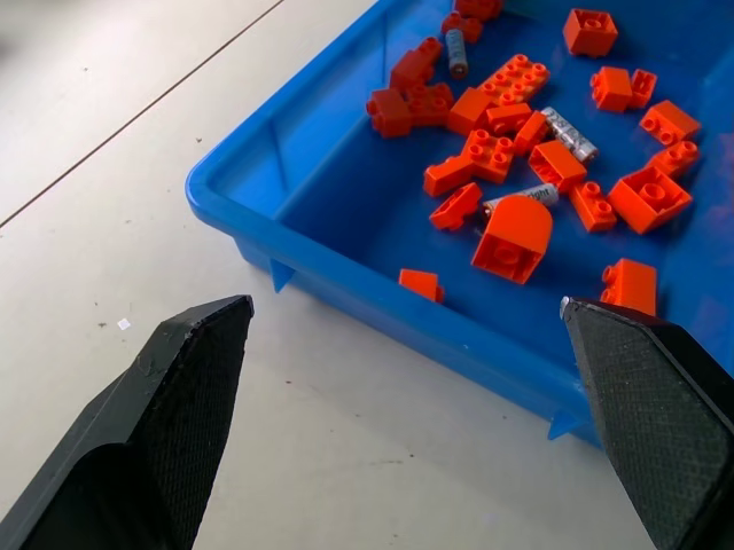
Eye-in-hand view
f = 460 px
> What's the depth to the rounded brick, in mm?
Around 228 mm.
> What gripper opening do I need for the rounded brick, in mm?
My estimate is 30 mm.
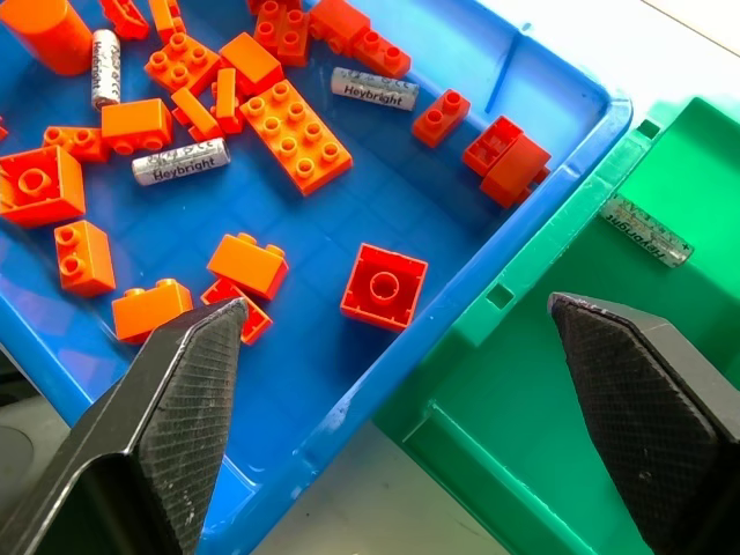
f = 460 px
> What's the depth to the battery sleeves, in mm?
Around 236 mm.
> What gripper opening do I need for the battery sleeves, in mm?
My estimate is 14 mm.
